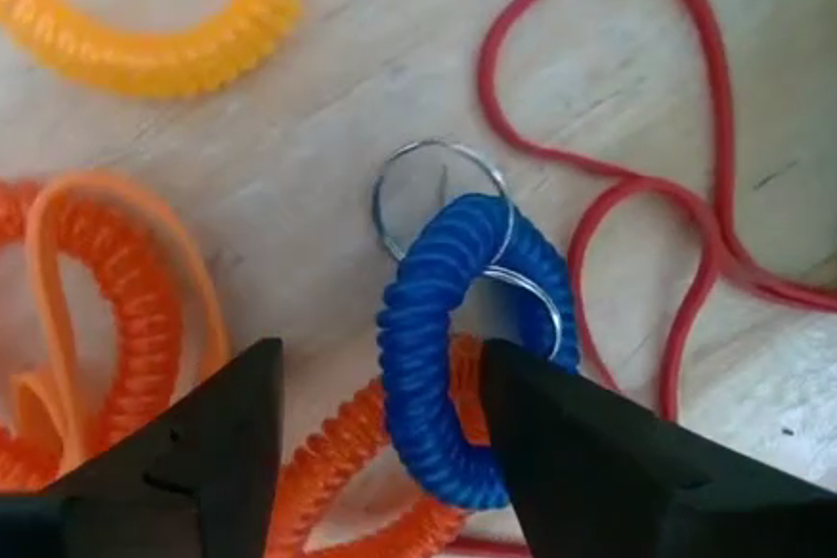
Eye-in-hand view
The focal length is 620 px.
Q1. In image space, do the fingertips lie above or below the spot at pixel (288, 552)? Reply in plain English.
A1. The fingertips appear above the spot at pixel (288, 552) in the 2D image.

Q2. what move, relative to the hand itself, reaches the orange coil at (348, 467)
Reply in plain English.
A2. The fingertips need to go 7mm left, 16mm down and 8mm back.

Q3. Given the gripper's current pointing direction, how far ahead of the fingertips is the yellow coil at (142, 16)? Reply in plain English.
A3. 5mm from the fingertips.

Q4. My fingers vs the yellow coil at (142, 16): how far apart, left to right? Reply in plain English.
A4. Roughly 39mm left.

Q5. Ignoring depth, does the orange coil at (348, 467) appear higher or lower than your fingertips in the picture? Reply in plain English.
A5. In the picture, the orange coil at (348, 467) appears lower than the fingertips.

